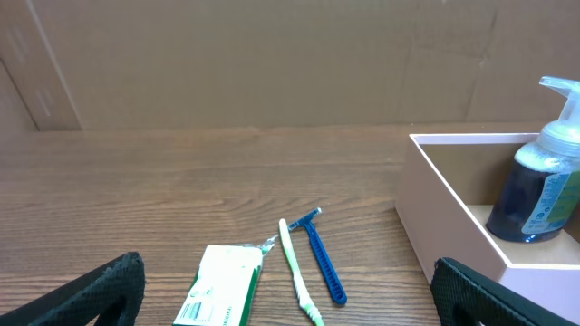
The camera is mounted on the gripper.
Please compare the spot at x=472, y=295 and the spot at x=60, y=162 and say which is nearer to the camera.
the spot at x=472, y=295
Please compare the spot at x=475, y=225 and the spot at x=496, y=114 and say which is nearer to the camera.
the spot at x=475, y=225
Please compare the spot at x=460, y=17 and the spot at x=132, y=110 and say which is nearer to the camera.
the spot at x=460, y=17
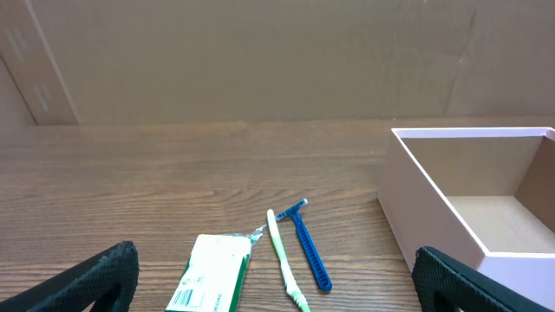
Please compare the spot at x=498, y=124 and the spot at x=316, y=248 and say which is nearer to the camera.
the spot at x=316, y=248
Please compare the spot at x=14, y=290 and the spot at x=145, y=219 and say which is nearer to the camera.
the spot at x=14, y=290
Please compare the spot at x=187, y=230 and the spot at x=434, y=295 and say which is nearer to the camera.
the spot at x=434, y=295
